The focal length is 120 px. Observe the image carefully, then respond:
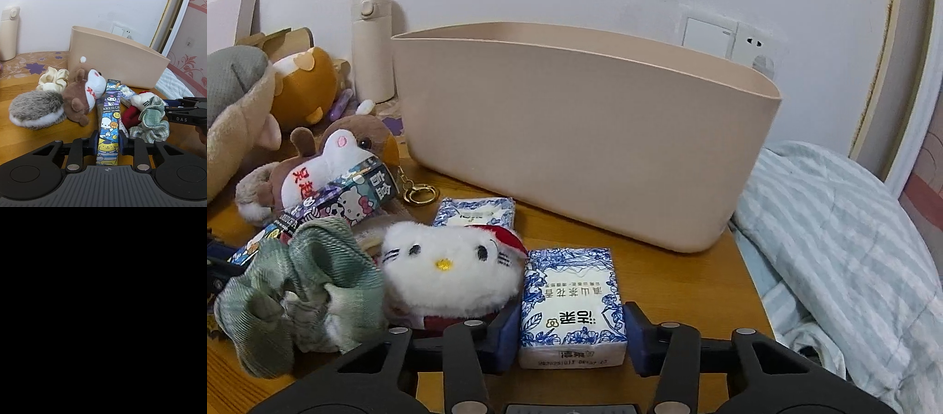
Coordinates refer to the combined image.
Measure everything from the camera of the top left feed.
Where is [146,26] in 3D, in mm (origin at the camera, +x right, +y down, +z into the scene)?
(259, -479, 592)

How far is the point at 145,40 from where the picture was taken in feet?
2.206

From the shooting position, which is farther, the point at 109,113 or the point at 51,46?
the point at 51,46

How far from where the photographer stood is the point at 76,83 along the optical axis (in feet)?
0.542

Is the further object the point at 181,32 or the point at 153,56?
the point at 181,32

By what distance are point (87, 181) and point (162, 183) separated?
37 millimetres

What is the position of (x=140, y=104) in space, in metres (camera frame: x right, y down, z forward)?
(0.066, 0.002, 0.207)

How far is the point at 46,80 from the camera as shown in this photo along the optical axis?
0.198 meters

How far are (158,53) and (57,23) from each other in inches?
15.24

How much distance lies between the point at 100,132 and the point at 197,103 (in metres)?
0.225

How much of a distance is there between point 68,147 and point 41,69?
26.3 cm

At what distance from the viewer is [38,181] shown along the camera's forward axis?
0.045 meters

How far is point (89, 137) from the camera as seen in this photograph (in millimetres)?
168

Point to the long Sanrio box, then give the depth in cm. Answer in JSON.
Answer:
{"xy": [110, 121], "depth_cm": 14.3}

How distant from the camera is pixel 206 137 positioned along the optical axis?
0.158m

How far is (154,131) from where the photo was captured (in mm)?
157

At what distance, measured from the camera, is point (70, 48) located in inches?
9.66

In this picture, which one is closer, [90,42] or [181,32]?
[90,42]
